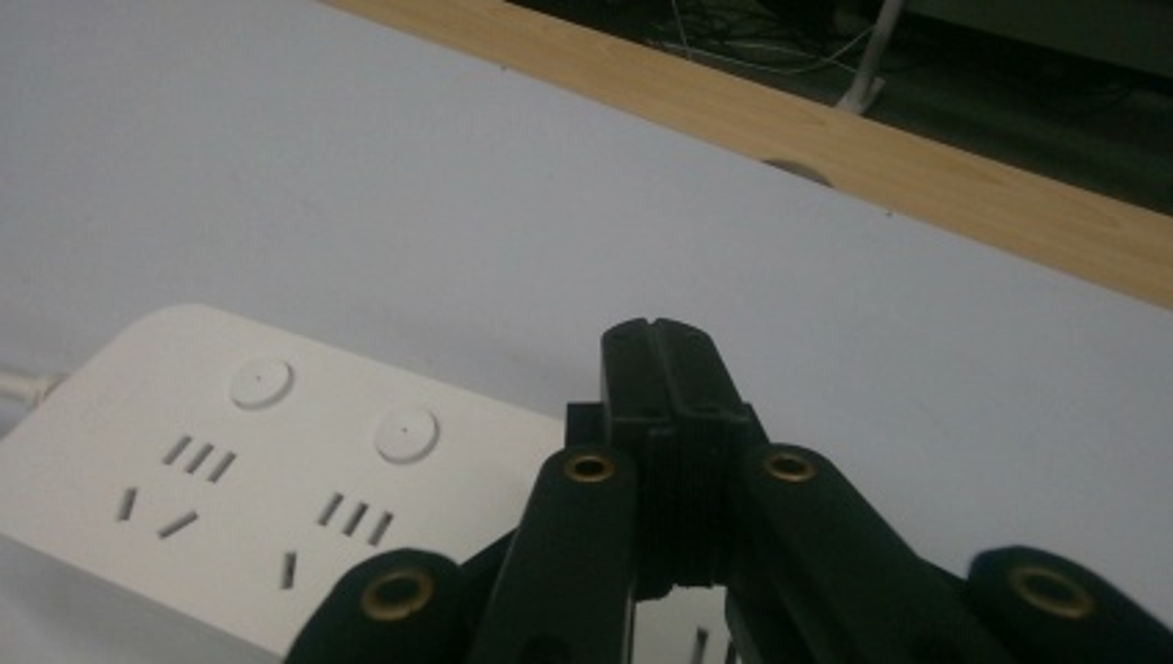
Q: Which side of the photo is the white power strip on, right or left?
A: left
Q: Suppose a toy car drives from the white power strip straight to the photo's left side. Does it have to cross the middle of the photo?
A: no
